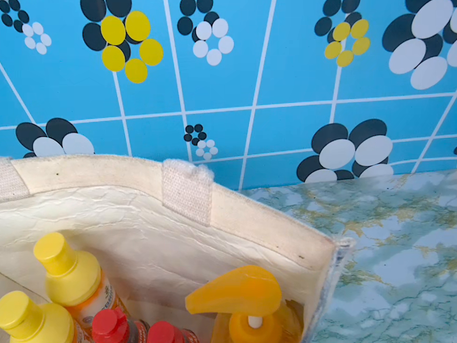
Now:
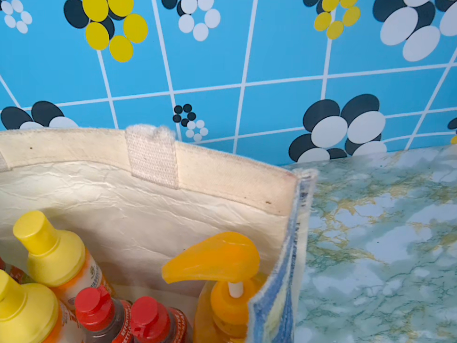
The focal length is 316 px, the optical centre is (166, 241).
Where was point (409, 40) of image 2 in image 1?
[417, 69]
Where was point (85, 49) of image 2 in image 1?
[101, 70]
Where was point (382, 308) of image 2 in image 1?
[390, 332]
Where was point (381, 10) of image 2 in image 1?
[390, 41]
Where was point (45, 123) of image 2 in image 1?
[59, 139]
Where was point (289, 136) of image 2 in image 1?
[298, 157]
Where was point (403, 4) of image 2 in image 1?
[412, 36]
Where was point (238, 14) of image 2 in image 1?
[251, 41]
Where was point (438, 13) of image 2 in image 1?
[446, 45]
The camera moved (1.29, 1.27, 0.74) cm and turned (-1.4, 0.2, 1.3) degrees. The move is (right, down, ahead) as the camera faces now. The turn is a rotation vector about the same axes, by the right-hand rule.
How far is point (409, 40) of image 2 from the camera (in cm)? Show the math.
In image 1: (417, 69)
Lens distortion: small, but non-square pixels can throw off triangulation
Depth by eye: about 42.8 cm
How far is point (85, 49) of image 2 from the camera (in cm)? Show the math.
In image 1: (101, 70)
Lens distortion: small, but non-square pixels can throw off triangulation
Depth by eye: about 45.3 cm
